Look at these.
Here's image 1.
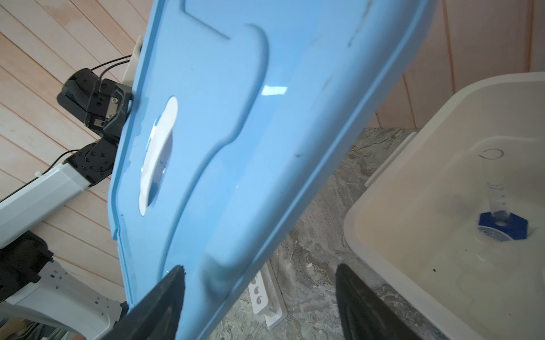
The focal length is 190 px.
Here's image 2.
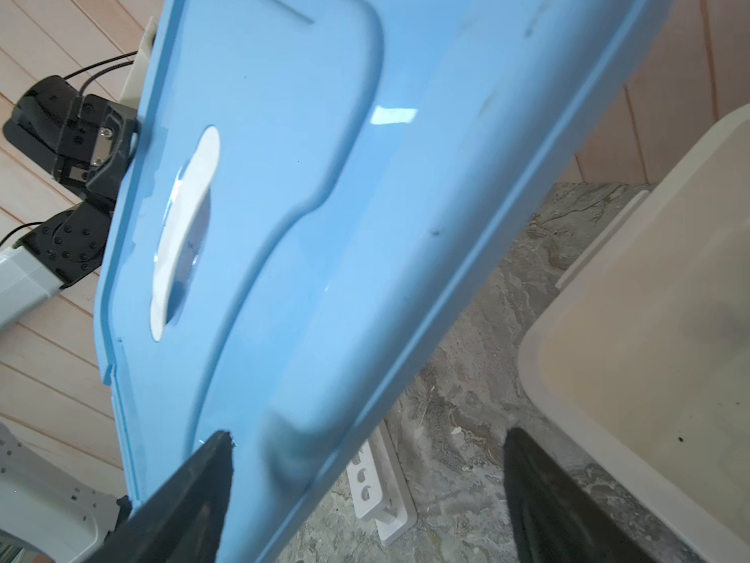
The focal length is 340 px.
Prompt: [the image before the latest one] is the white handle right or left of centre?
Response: Left

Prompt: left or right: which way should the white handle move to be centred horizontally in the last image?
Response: Right

